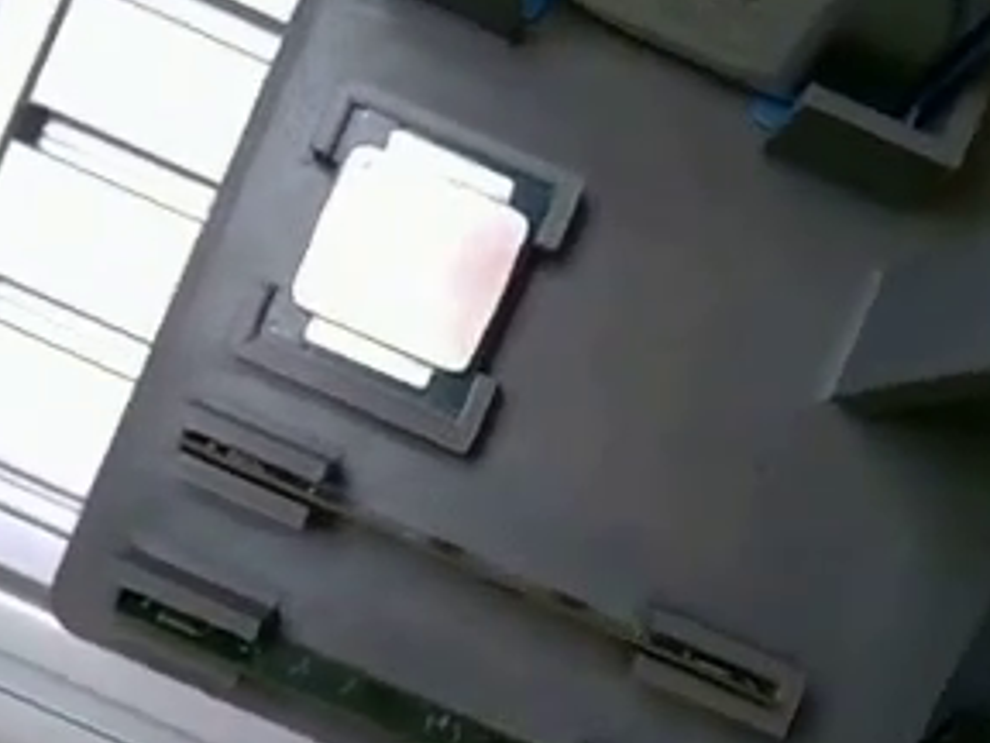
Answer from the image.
Give your best guess for how wide the processor chip near 410,259 is. Tell me briefly. The width of the processor chip near 410,259 is 1.7 inches.
